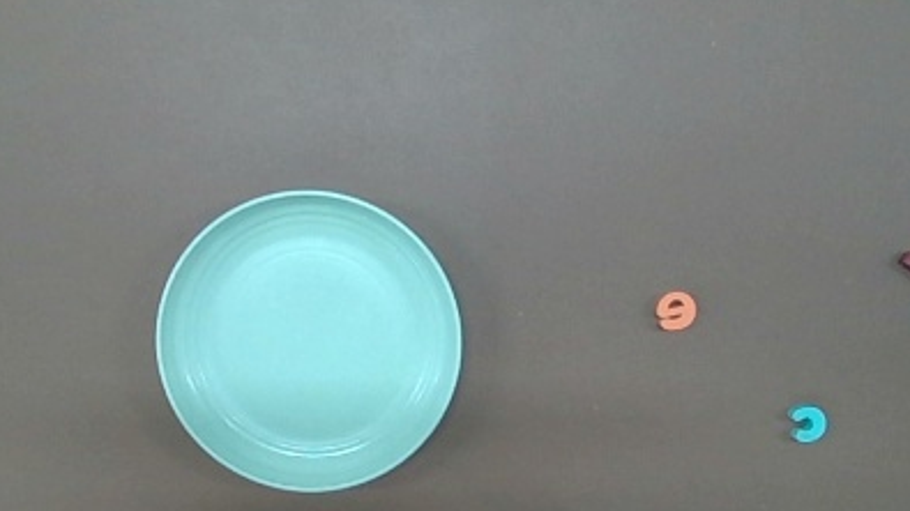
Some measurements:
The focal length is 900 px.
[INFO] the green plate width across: 19 cm
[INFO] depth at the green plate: 59 cm
